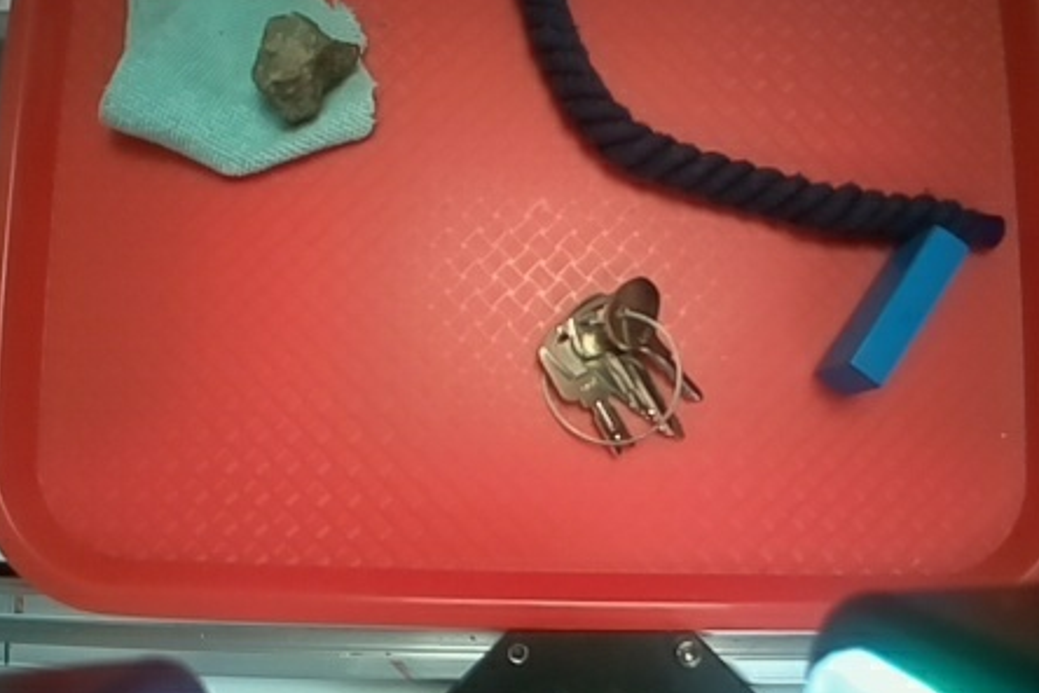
**How far is the rock from me, looking through this camera?**
Approximately 0.258 metres.

**Ignore everything else; how wide is the rock?**
It's about 0.027 metres across.

